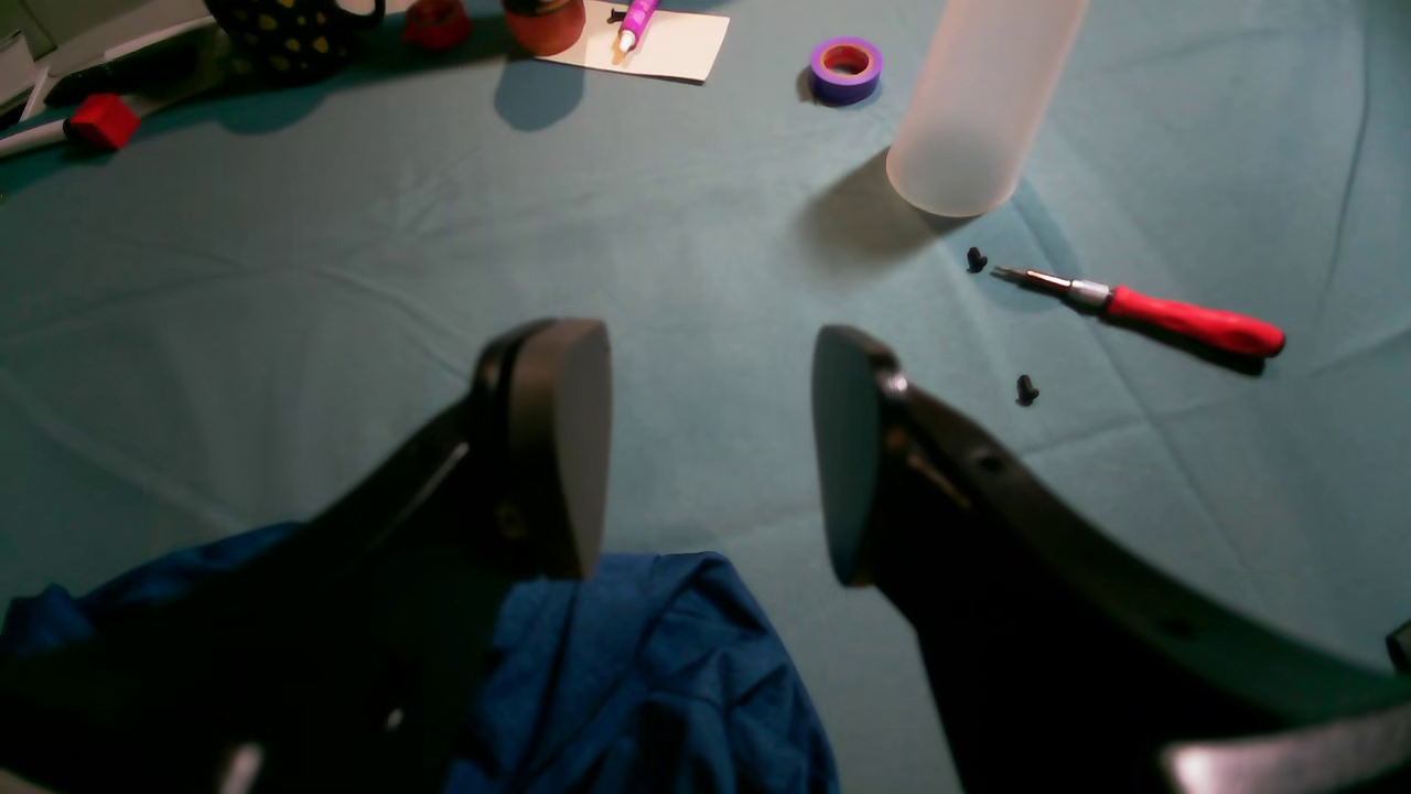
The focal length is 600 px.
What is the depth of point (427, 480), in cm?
7.5
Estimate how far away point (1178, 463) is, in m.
0.29
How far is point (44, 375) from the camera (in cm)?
35.4
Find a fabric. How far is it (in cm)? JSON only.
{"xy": [644, 698], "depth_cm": 23.0}
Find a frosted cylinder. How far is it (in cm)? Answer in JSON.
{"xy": [1001, 42], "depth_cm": 28.9}
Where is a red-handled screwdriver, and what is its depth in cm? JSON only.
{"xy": [1231, 332], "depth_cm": 30.8}
